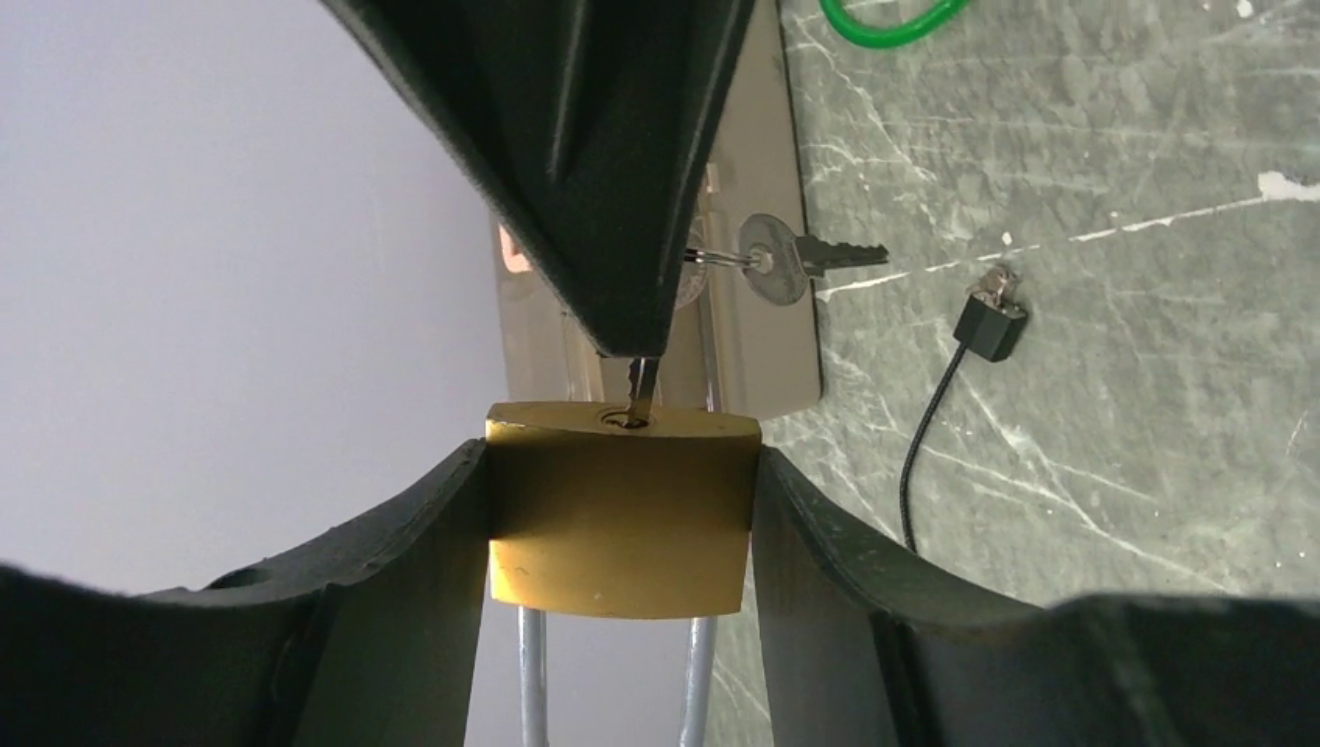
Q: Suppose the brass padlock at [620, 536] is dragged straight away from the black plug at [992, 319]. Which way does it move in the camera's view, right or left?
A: left
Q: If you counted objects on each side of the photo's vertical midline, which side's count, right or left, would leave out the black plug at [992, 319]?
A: left
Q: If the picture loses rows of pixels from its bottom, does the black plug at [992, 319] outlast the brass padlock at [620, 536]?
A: yes
